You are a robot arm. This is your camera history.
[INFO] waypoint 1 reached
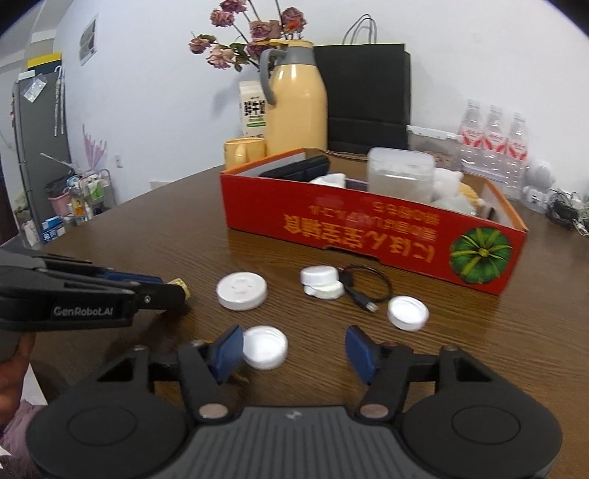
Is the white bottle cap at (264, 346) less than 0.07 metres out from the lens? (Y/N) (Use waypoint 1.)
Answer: N
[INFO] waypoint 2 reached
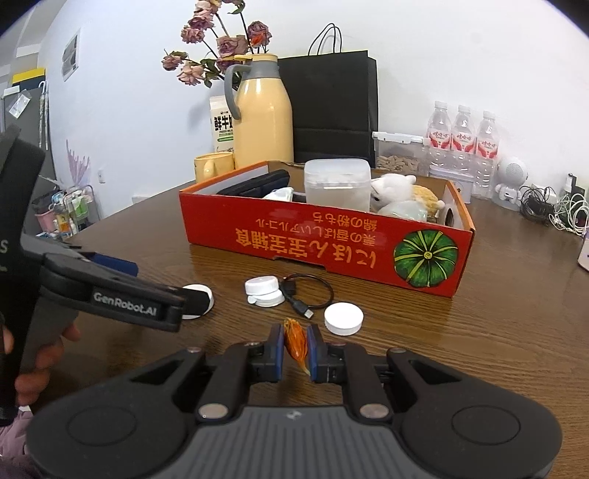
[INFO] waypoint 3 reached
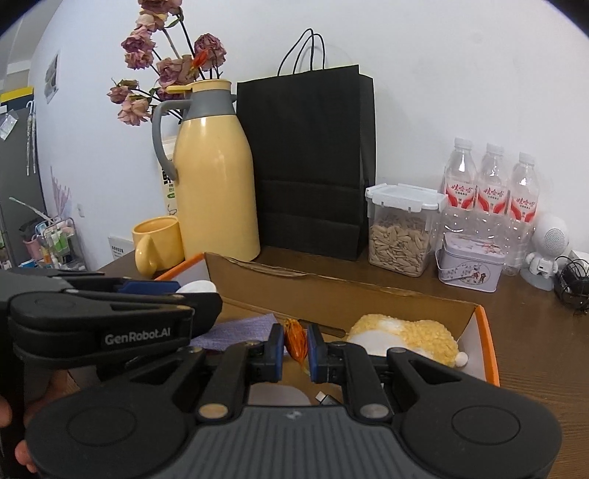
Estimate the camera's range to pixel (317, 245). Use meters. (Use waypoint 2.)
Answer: 0.26
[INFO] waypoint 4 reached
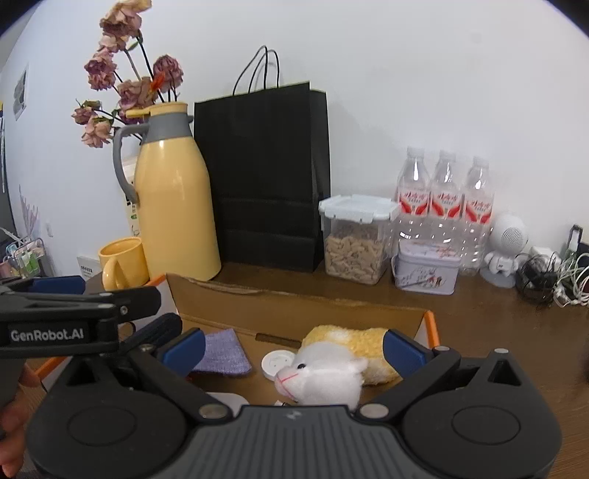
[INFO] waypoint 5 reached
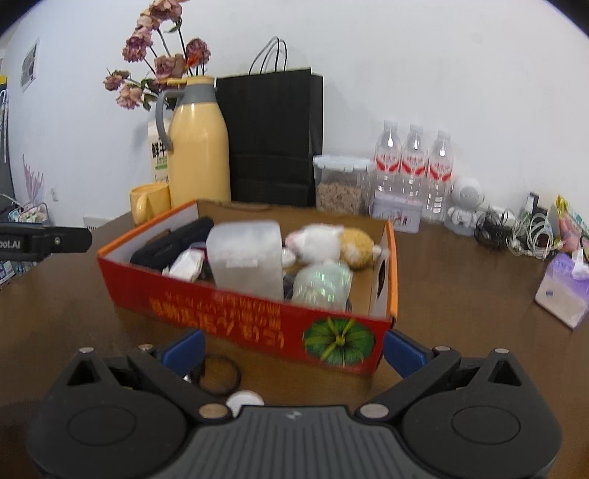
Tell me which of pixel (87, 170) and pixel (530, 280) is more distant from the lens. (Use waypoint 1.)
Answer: pixel (87, 170)
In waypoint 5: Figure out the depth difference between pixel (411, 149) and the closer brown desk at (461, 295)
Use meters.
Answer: 0.21
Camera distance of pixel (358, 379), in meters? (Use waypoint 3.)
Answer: 0.07
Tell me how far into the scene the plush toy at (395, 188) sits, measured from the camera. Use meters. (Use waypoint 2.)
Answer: 0.30
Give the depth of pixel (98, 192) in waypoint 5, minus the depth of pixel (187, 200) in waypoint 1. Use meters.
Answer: 0.54
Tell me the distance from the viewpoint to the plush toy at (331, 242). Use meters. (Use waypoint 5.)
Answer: 0.29
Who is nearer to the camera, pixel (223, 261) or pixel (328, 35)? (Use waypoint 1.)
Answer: pixel (223, 261)
